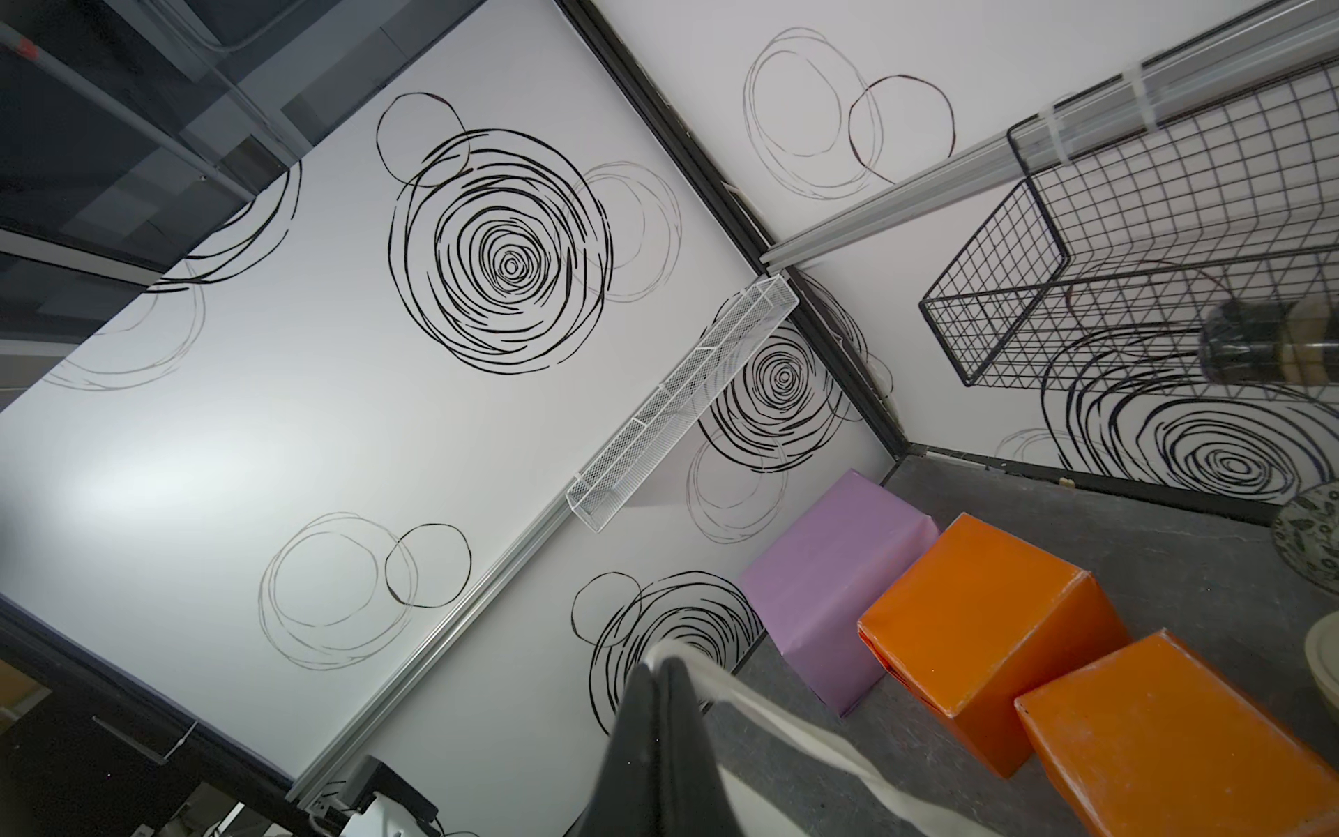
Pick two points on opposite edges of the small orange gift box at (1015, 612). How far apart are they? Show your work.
True size ≈ 17.9 cm
Edges: (926, 705), (1065, 562)
Apparent size = √((1065 − 926)² + (705 − 562)²) = 199 px
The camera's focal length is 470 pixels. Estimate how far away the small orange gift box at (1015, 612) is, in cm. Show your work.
Distance = focal length × true size ÷ apparent size = 470 × 17.9 ÷ 199 = 42.3 cm
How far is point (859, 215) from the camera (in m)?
0.550
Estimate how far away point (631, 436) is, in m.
0.721
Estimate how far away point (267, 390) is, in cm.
61.4
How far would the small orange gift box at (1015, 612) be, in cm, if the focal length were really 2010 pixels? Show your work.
Distance = focal length × true size ÷ apparent size = 2010 × 17.9 ÷ 199 = 180.8 cm
